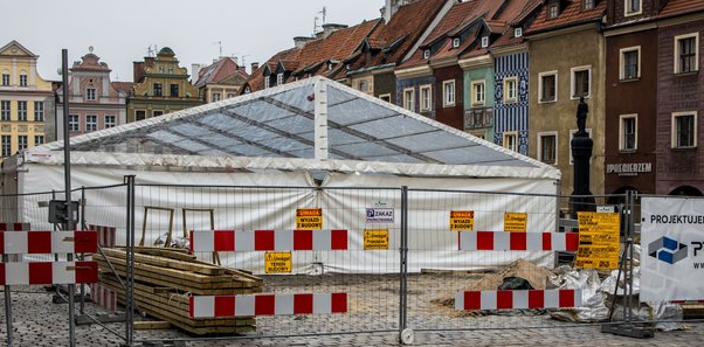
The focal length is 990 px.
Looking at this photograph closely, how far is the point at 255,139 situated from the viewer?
68.0 feet

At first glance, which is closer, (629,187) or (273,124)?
(273,124)

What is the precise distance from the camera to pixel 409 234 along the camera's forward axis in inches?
758

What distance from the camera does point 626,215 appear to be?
11930 millimetres

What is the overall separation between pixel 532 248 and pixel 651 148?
28.7m

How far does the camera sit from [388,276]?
16.7 metres

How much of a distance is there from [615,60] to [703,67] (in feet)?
15.0

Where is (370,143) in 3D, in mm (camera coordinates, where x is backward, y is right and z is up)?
(-20969, 382, 640)

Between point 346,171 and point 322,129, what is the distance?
123cm

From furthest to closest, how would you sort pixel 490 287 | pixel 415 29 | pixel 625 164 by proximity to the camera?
pixel 415 29 > pixel 625 164 > pixel 490 287

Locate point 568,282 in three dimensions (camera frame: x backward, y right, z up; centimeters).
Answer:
(-1347, 294, -148)

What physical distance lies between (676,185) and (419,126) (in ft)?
60.2

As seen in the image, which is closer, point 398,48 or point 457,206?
point 457,206

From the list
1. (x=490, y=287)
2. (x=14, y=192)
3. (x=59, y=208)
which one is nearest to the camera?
(x=59, y=208)

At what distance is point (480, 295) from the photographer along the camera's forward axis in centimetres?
1102

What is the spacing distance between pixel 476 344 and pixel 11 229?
836cm

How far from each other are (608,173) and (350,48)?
29.9 m

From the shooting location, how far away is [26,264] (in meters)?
9.20

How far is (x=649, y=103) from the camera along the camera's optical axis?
38.7 meters

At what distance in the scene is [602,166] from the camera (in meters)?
41.0

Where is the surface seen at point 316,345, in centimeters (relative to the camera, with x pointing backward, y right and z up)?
(-1069, -38, -185)

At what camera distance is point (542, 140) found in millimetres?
44642

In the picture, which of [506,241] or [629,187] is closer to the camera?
[506,241]
